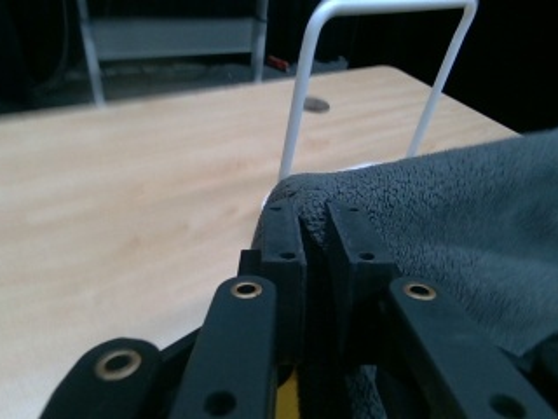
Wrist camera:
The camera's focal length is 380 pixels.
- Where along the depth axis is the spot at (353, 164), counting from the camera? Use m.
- 0.44 metres
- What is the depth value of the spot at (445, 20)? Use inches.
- 48 inches
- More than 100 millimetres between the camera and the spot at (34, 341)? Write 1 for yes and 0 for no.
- 1
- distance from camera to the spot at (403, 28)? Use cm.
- 133 centimetres
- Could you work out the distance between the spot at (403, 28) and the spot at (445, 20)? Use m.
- 0.16 metres
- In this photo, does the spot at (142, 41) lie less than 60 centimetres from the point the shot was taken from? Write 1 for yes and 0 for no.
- 0
